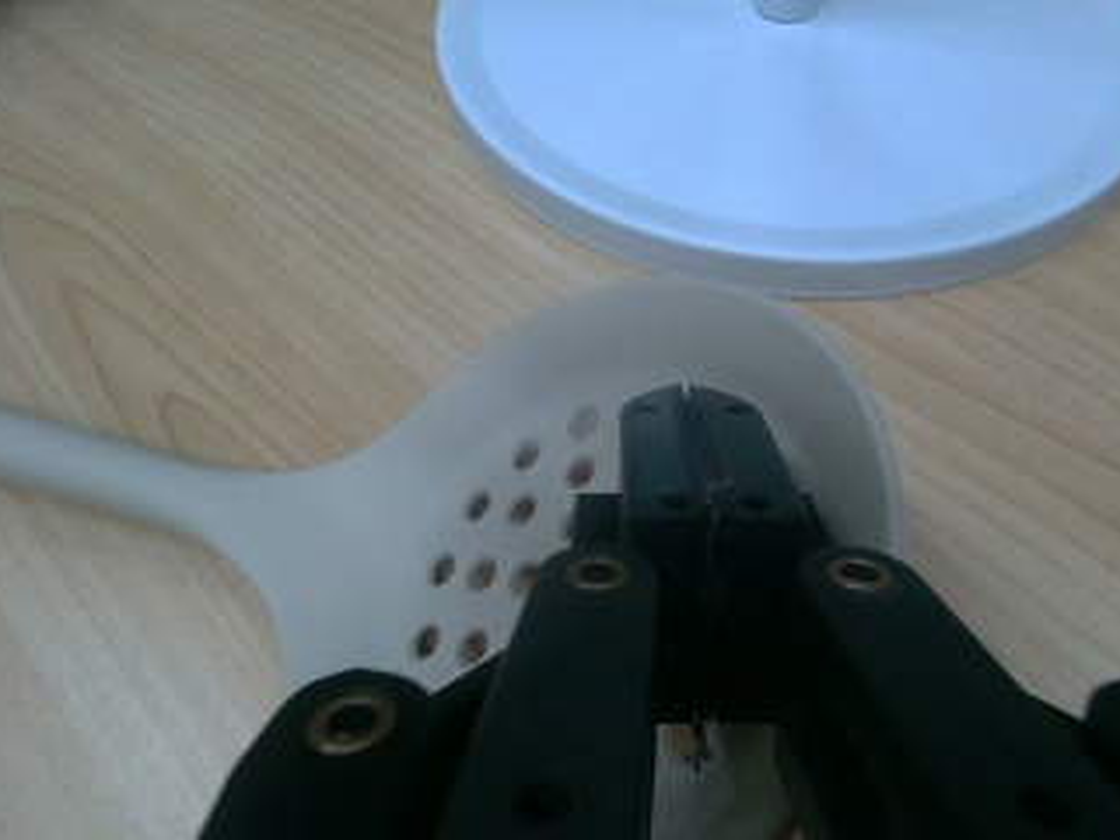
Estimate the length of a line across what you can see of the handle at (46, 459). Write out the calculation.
Real span ~ 1.4 cm
Edges: (39, 487), (56, 426)
Span in pixels = sqrt((56 - 39)**2 + (487 - 426)**2) = 63 px
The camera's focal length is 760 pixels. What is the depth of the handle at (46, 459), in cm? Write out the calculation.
Depth = focal length * real span / span in pixels = 760 * 1.4 / 63 = 16.9 cm
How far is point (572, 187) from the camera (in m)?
0.187
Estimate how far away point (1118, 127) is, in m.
0.194
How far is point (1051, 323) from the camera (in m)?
0.174
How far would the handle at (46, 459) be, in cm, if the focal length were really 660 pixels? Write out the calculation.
Depth = focal length * real span / span in pixels = 660 * 1.4 / 63 = 14.7 cm
